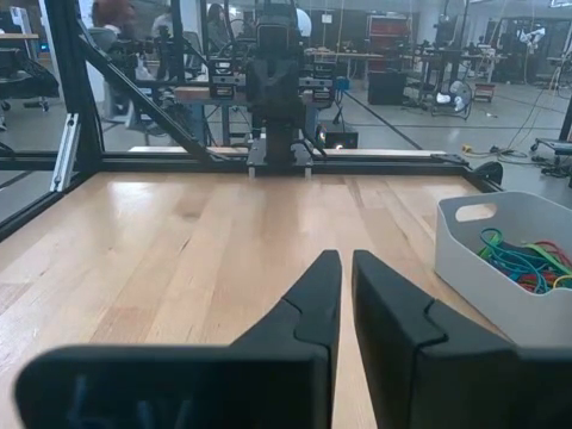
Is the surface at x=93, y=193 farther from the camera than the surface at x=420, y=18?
no

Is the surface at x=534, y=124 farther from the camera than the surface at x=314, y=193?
yes

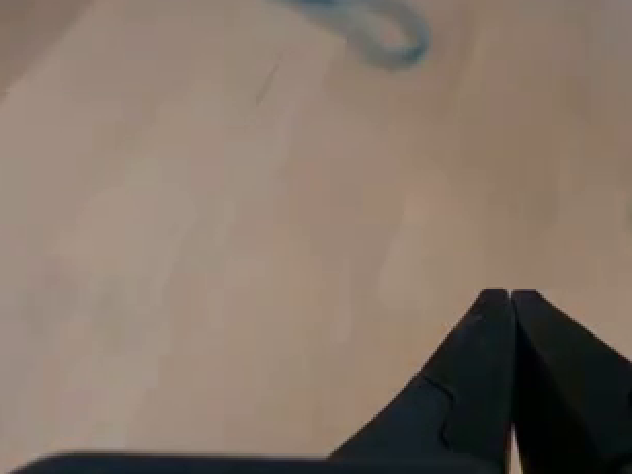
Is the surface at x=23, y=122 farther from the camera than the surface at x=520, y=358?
yes

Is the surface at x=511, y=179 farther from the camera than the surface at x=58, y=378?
yes

